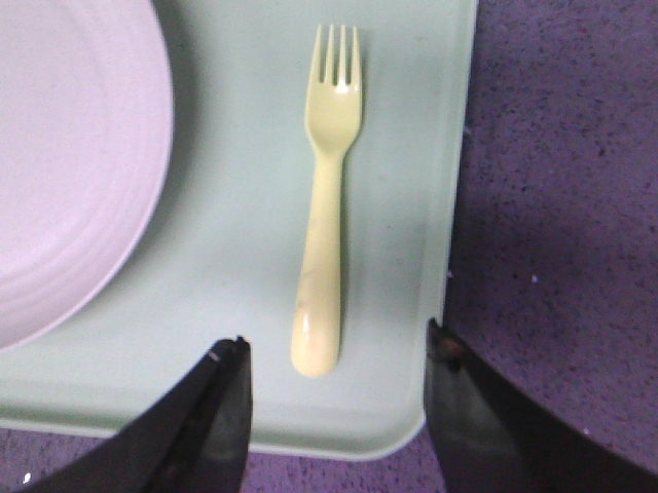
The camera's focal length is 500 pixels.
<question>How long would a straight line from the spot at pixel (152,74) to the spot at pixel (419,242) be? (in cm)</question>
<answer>14.2 cm</answer>
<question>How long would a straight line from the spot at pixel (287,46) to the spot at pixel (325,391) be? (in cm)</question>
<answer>16.1 cm</answer>
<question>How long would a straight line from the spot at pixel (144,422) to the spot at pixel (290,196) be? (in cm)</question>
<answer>16.4 cm</answer>
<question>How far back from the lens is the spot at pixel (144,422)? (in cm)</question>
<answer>7.9 cm from the camera.</answer>
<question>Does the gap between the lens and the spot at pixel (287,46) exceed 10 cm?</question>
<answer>Yep</answer>
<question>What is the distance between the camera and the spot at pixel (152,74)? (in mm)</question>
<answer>Estimated at 225 mm.</answer>
